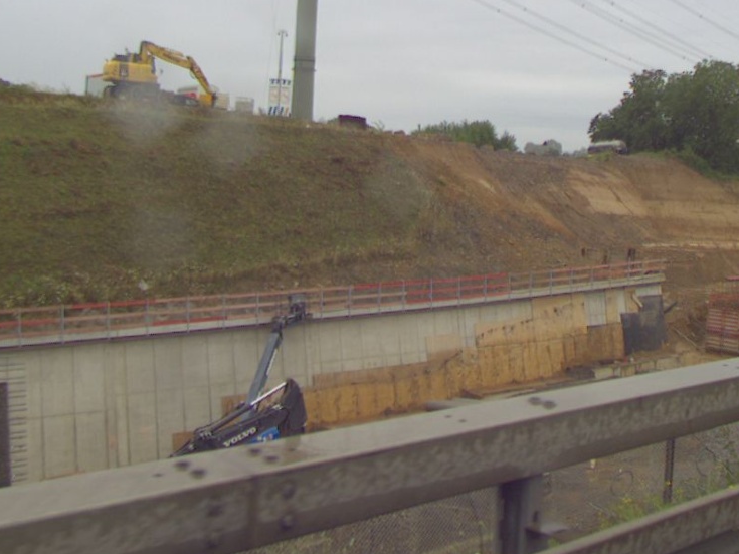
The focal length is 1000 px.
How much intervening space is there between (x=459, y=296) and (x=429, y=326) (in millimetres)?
2425

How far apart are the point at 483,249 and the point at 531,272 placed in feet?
10.9

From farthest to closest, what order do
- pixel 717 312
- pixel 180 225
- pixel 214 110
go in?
pixel 717 312 → pixel 214 110 → pixel 180 225

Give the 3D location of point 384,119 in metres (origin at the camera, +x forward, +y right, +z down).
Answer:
(69.90, 1.13, -10.72)

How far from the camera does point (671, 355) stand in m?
64.4

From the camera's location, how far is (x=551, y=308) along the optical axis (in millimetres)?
58860

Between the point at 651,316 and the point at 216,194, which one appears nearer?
the point at 216,194

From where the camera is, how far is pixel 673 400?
52191mm

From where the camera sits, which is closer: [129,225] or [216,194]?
[129,225]

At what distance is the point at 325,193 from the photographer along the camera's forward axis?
5920cm

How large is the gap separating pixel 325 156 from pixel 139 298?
79.3 ft

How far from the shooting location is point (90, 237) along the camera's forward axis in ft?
154

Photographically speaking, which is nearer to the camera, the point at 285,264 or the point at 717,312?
the point at 285,264

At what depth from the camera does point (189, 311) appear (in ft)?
140

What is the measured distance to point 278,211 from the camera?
5544 cm

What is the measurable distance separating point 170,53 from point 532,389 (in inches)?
1262

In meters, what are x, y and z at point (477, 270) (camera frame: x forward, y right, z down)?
(58.93, 6.35, -0.35)

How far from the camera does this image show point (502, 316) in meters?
56.0

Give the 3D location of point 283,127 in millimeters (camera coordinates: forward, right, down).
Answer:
(63948, -5548, -9316)

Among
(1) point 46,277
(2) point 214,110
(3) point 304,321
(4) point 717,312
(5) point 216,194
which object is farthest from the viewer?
(4) point 717,312

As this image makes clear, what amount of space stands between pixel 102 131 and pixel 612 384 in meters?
31.9

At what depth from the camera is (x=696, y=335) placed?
78.2 metres

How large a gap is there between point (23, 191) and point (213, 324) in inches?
478
